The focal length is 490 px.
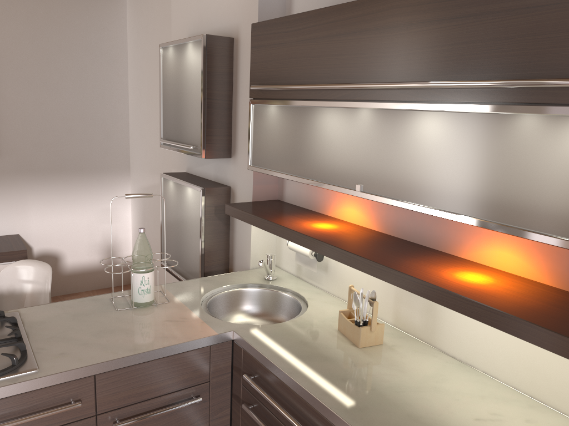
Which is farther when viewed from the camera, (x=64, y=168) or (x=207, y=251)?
(x=64, y=168)

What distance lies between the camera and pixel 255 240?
2490mm

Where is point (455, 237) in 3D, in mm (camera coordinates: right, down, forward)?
(570, 82, 1640)

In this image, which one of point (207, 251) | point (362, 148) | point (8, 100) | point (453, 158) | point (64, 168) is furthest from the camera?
point (64, 168)

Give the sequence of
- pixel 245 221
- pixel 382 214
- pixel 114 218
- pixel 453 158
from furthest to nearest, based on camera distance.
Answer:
pixel 114 218 > pixel 245 221 > pixel 382 214 > pixel 453 158

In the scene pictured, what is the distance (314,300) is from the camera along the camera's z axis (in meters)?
2.14

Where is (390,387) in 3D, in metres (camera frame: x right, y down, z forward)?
(0.32, 0.53, 1.49)

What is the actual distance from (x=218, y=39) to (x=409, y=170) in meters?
1.42

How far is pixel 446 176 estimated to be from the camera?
4.21 ft

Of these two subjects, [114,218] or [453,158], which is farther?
[114,218]

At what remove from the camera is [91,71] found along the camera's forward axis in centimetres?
417

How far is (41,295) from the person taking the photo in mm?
2575

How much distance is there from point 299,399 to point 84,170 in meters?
3.45

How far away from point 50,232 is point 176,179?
2040mm

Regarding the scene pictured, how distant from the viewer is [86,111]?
13.8 feet

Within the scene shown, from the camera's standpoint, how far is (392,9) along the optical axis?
54.4 inches

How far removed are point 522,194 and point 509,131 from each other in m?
0.15

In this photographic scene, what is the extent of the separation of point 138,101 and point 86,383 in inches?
122

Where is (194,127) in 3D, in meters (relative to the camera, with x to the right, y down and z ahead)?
(-0.47, -0.44, 2.55)

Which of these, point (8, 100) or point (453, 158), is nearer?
point (453, 158)

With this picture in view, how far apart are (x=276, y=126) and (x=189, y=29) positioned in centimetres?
130

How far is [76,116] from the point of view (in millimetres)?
4167

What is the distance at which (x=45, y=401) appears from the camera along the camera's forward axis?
58.1 inches
